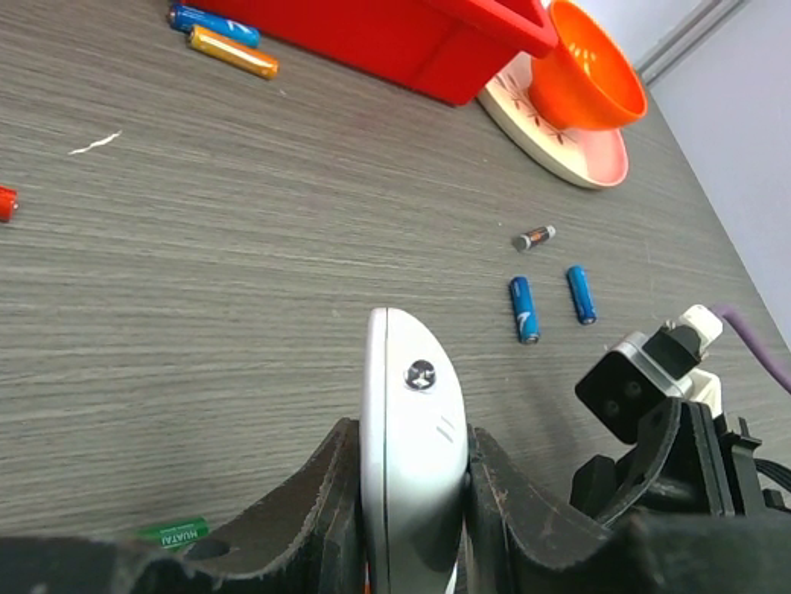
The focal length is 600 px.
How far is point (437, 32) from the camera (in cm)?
33.5
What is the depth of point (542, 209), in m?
0.430
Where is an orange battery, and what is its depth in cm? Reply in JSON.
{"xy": [207, 41], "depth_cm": 27.6}
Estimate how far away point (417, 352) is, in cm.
10.8
